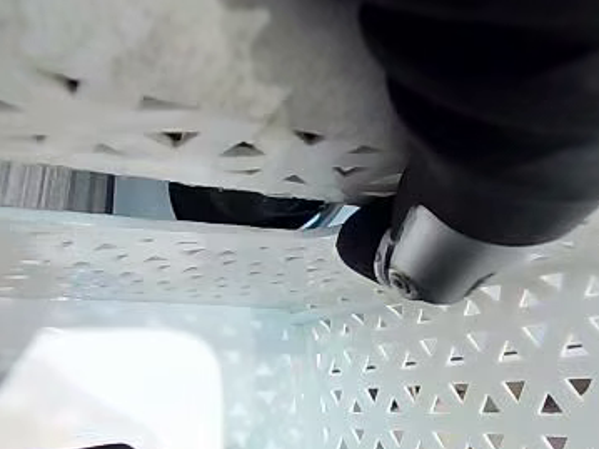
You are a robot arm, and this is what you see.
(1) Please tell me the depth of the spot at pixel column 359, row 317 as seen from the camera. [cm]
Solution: Approximately 24.4cm.
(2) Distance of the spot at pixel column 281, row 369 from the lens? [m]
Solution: Estimated at 0.277m.
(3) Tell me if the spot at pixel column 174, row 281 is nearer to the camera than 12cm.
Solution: no
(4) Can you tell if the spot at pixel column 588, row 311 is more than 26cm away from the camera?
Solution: no
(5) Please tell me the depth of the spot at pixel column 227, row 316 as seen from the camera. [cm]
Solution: About 26.9cm from the camera.
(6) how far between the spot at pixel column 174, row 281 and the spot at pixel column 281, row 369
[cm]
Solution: I get 8.9cm.
